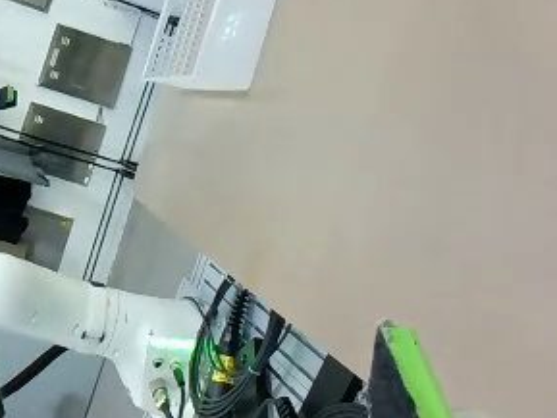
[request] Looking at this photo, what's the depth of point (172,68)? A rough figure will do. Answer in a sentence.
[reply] In camera coordinates, point (172,68) has a depth of 104 cm.
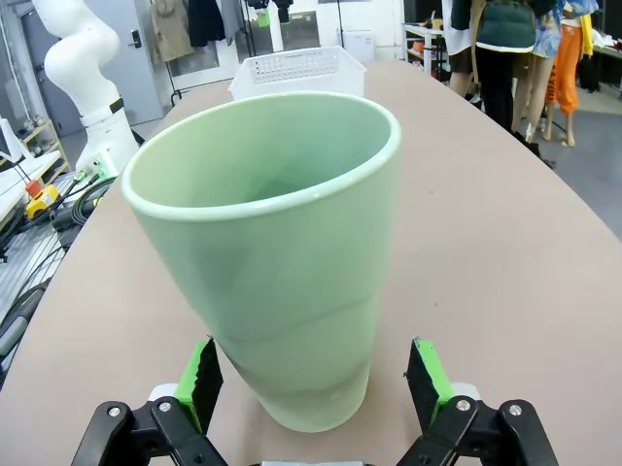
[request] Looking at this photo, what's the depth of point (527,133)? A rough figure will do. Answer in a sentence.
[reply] In camera coordinates, point (527,133) has a depth of 187 cm.
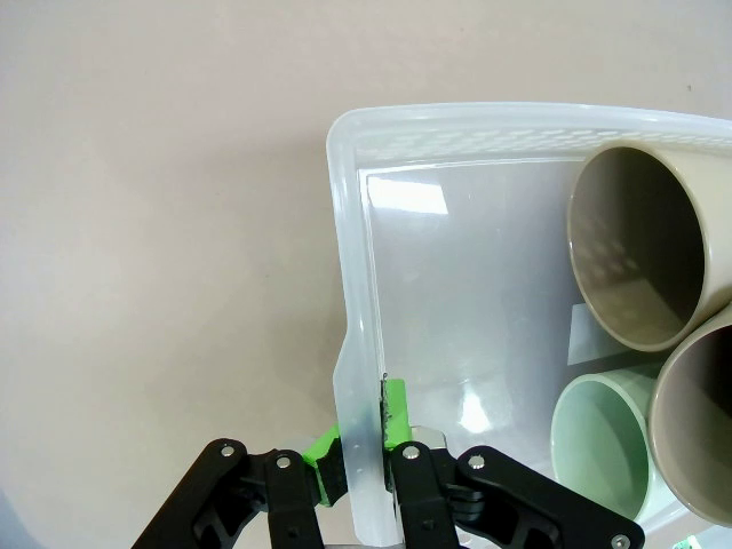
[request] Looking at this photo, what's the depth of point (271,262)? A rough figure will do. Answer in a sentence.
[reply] In camera coordinates, point (271,262) has a depth of 22 cm.
